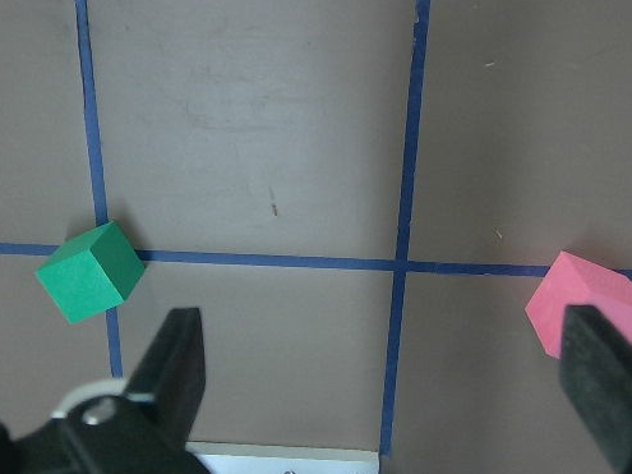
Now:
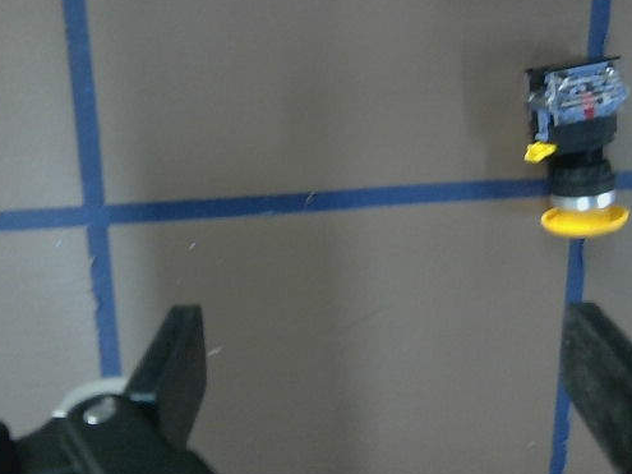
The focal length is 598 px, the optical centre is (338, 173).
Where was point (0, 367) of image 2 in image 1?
[342, 60]
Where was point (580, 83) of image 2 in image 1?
out of view
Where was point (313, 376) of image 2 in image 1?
[552, 96]
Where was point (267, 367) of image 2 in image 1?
[521, 84]
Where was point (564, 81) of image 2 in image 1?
out of view
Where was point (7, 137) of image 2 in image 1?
out of view
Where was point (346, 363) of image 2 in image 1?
[578, 89]
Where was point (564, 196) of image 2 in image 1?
out of view
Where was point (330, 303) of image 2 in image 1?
[575, 39]
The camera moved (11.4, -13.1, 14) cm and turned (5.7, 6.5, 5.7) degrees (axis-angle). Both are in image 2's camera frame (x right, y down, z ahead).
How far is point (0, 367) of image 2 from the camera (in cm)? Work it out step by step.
Match in image 1: (342, 60)
Lens distortion: small
Without the rotation = (342, 60) rotated by (-5.7, -6.5, -5.7) degrees = (266, 124)
Disparity in x = 266 - 0 = 266 px
Pixels from centre = 266 - 338 = -72 px
Depth = (focal length * move right - pixels from centre * move ahead) / disparity = (598 * 11.4 - (-72) * 14) / 266 = (6817.2 - (-1008)) / 266 = 7825.2 / 266 = 29.4 cm
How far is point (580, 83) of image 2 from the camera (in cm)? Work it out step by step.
Match in image 1: out of view, so can't triangulate
Depth by eye: about 26.4 cm
